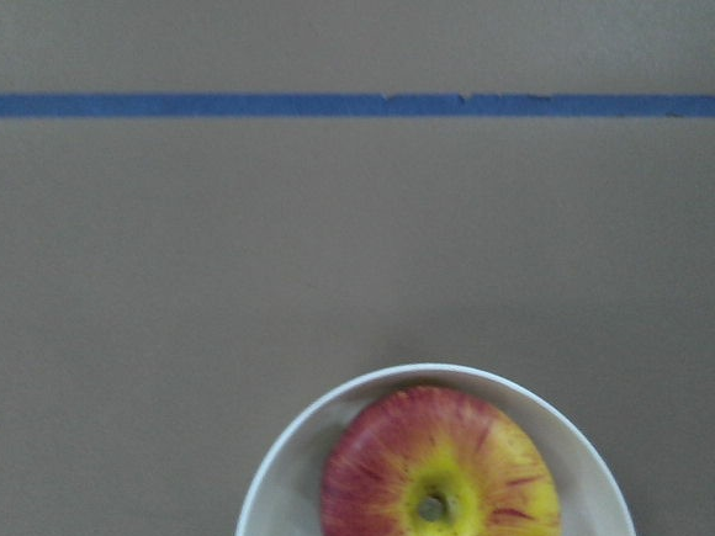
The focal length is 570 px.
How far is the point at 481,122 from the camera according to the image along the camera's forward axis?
0.775ft

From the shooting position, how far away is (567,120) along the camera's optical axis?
9.38 inches

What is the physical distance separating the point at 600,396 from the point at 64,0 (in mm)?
266

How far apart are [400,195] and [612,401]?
0.12 m

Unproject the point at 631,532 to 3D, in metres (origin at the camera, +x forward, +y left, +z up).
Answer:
(0.175, -0.085, -0.082)

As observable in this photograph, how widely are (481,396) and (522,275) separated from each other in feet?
0.21

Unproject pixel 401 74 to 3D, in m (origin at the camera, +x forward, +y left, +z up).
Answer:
(0.237, -0.018, 0.080)

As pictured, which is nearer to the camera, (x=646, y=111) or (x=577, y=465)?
(x=577, y=465)

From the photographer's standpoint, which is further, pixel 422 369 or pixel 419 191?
pixel 419 191

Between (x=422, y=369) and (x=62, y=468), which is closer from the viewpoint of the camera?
(x=422, y=369)

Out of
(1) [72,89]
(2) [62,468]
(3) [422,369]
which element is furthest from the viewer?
(1) [72,89]

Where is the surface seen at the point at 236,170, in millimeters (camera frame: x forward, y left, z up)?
(228, 48, 39)

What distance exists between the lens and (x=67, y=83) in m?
0.23

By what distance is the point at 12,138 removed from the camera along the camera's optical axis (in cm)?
22.5

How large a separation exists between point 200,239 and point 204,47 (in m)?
0.08

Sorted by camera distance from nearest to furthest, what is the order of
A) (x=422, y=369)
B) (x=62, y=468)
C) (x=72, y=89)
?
(x=422, y=369)
(x=62, y=468)
(x=72, y=89)

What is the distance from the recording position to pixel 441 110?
0.24 metres

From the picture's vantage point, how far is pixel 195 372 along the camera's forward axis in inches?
8.50

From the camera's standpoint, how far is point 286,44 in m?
0.24

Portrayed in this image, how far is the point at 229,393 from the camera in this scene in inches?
8.47

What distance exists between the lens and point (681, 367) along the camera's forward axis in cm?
22.4

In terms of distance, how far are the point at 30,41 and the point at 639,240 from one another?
0.848ft

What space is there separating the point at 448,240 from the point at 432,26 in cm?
9.1
